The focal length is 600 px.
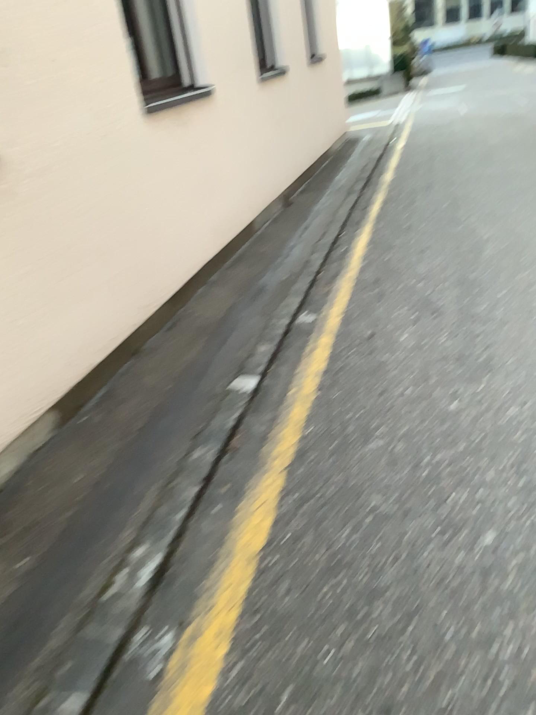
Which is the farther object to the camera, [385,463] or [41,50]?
[41,50]

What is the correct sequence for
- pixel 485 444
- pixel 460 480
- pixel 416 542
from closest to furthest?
pixel 416 542, pixel 460 480, pixel 485 444

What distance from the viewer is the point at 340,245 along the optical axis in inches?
179

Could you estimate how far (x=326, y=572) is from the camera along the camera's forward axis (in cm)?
169

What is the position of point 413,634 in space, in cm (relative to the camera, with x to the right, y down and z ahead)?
(36, 70, 146)

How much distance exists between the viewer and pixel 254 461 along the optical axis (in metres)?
2.25

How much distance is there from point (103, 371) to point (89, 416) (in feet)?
1.09

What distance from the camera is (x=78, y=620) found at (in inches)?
63.5

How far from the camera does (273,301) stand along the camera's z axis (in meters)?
3.65

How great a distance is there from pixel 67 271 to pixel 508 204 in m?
3.75

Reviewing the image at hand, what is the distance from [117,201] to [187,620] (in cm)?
209

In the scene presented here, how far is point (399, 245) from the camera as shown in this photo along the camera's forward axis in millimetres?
4379

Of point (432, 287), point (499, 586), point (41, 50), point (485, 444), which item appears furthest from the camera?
point (432, 287)

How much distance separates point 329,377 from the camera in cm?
274

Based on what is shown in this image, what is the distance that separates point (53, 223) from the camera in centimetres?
249

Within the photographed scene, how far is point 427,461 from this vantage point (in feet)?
6.78

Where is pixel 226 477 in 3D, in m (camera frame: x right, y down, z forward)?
(-0.15, 0.47, 2.18)

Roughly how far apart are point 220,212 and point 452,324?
2.13 m

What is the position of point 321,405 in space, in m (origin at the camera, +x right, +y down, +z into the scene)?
(0.23, 0.23, 2.53)

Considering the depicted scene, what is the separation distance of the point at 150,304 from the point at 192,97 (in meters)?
1.50

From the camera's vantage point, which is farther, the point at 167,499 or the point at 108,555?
the point at 167,499

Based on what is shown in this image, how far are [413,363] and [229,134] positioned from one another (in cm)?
278
